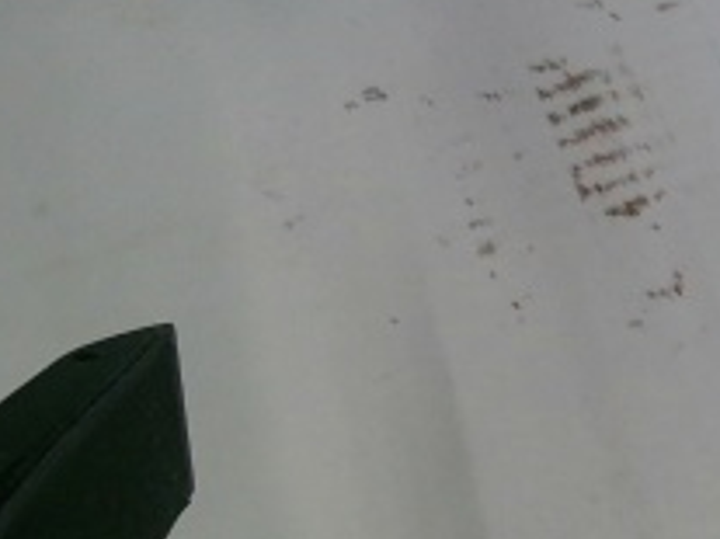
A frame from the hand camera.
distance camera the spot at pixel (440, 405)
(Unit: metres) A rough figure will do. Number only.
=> 0.24
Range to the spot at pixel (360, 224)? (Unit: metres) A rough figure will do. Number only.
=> 0.27
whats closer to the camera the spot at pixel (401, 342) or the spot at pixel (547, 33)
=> spot at pixel (401, 342)
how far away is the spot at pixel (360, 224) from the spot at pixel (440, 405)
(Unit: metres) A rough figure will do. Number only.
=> 0.07
